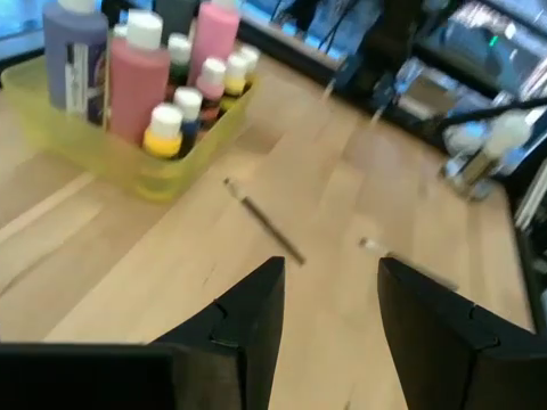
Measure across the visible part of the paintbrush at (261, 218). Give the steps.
Actual size ≈ 14.1 cm
Edges: (224, 179), (303, 263)
Size in the image = √((303 − 224)² + (263 − 179)²) = 115 px
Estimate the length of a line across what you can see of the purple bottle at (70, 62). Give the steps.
Actual size ≈ 5.0 cm
Edges: (46, 62), (104, 62)
Size in the image = 104 − 46 = 58 px
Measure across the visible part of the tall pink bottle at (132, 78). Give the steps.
Actual size ≈ 4.8 cm
Edges: (110, 78), (166, 78)
Size in the image = 166 − 110 = 56 px
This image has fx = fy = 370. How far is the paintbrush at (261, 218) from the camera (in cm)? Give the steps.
Depth = focal length × actual size / size in the image = 370 × 14.1 / 115 = 45.4 cm
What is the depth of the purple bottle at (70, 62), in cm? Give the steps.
Depth = focal length × actual size / size in the image = 370 × 5.0 / 58 = 31.9 cm
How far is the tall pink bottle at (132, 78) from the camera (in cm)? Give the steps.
Depth = focal length × actual size / size in the image = 370 × 4.8 / 56 = 31.7 cm
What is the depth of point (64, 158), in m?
0.380
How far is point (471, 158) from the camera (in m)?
0.654
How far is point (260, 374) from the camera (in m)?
0.072
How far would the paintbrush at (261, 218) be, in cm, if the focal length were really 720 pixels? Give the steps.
Depth = focal length × actual size / size in the image = 720 × 14.1 / 115 = 88.3 cm
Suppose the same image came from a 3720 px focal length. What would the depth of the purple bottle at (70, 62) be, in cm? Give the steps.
Depth = focal length × actual size / size in the image = 3720 × 5.0 / 58 = 320.7 cm
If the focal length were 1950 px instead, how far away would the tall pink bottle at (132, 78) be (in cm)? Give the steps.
Depth = focal length × actual size / size in the image = 1950 × 4.8 / 56 = 167.1 cm
